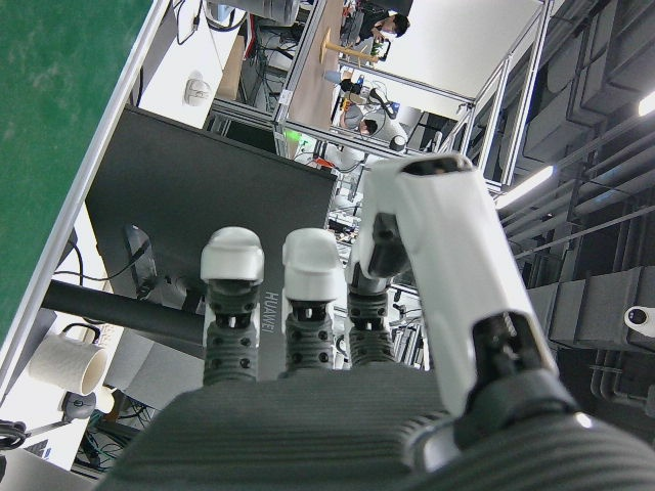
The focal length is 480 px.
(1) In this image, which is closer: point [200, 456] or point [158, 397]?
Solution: point [200, 456]
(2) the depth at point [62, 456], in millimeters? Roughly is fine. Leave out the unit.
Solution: 1017
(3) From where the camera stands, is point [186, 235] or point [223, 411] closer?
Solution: point [223, 411]
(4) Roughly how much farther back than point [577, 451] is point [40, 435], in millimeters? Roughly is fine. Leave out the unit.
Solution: 814
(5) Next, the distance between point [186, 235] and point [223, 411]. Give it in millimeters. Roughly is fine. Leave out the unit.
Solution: 533
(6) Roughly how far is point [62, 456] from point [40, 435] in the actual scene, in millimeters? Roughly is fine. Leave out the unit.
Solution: 170
